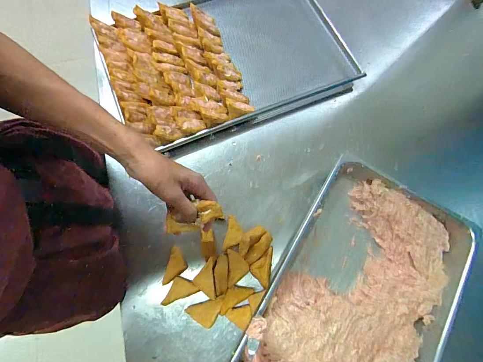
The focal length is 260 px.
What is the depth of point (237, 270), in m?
0.543
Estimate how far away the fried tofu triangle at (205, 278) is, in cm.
53.1
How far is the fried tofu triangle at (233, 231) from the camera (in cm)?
56.0
